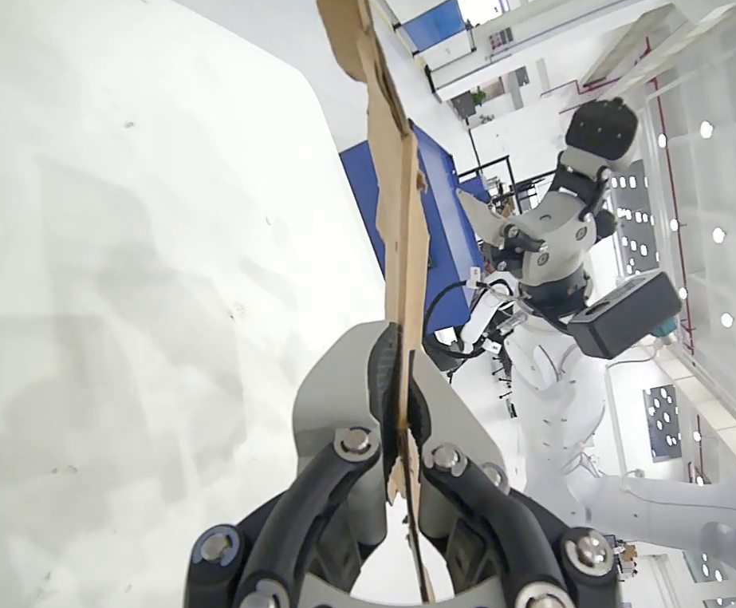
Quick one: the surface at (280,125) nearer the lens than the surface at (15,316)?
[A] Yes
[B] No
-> [B] No
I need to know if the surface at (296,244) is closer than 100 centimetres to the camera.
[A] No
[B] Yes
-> [B] Yes
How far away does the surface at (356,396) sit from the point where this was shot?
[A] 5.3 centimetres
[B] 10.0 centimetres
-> [B] 10.0 centimetres
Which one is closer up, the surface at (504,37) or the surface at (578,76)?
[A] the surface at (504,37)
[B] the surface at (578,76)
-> [A] the surface at (504,37)
